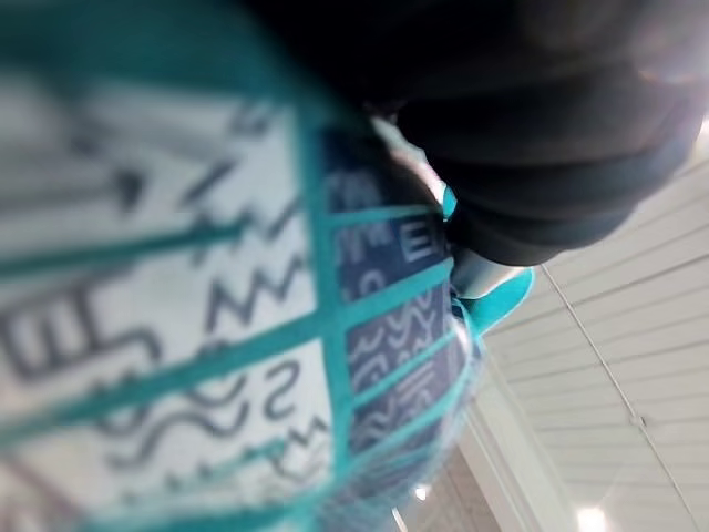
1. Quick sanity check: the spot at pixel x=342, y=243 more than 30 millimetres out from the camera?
yep
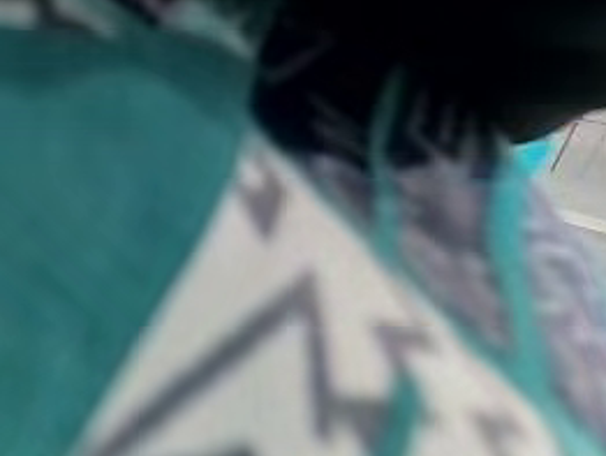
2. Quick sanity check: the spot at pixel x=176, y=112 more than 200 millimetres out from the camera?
nope
